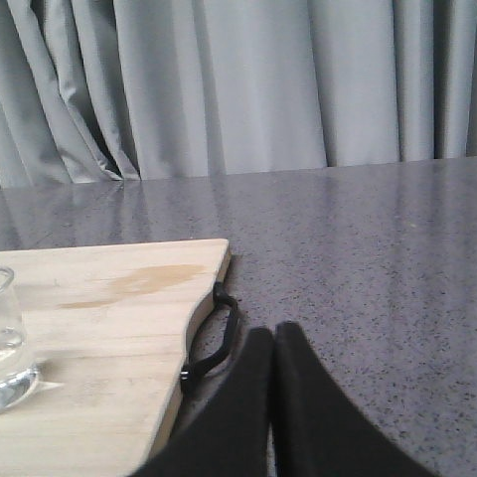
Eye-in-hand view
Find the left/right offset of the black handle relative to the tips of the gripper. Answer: Left 4.6 cm
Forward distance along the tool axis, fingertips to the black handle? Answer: 12.4 cm
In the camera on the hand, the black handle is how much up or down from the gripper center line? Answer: Down 9.7 cm
